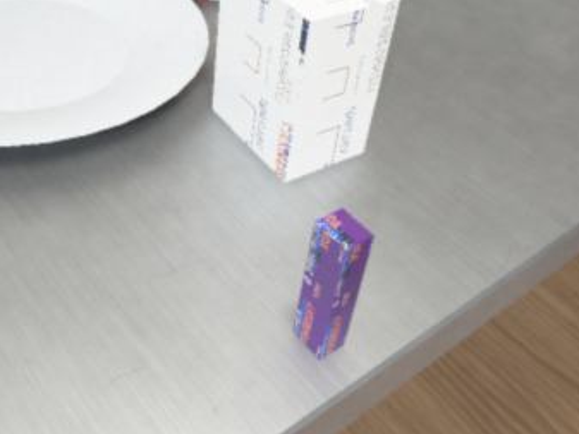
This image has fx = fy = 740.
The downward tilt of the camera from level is 43 degrees.
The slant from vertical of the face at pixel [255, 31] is 0 degrees.
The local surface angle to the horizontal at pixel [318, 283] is 90 degrees.
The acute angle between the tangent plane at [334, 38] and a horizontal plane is 90 degrees.
